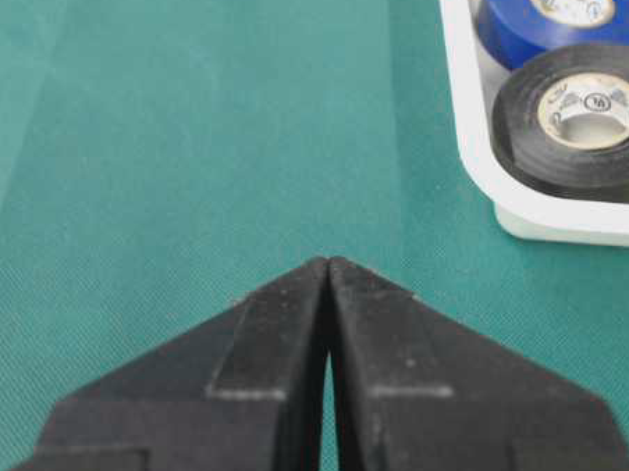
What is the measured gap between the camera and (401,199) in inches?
13.01

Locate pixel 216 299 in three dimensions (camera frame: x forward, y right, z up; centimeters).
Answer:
(29.6, -3.2, -2.1)

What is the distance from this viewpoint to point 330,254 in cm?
31.2

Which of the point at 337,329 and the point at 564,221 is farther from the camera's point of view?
the point at 564,221

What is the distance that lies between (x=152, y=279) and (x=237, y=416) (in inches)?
8.43

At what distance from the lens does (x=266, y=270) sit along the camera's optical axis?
0.305 metres

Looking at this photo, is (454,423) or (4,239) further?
(4,239)

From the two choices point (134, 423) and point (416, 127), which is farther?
point (416, 127)

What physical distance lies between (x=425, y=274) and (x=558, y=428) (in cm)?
22.4

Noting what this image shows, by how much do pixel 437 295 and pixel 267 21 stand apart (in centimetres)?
15.2

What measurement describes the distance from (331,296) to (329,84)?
0.771 ft

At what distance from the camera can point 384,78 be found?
371mm

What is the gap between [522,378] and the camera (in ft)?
0.319

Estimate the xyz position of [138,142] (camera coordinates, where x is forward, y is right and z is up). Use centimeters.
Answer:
(33.8, -6.5, 3.5)

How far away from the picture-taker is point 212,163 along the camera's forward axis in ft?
1.096

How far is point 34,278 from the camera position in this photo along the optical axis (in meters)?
0.295

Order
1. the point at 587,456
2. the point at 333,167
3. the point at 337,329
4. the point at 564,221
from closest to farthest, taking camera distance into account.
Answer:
the point at 587,456 → the point at 337,329 → the point at 564,221 → the point at 333,167

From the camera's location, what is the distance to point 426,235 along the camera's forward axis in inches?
12.61

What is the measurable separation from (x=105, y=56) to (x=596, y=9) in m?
0.203

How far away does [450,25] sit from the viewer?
34.3 centimetres

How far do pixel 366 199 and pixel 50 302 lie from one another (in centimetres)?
11.6

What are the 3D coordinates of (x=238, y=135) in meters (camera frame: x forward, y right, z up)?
(0.344, -0.029, 0.038)

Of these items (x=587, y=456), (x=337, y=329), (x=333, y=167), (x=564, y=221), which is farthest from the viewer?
(x=333, y=167)
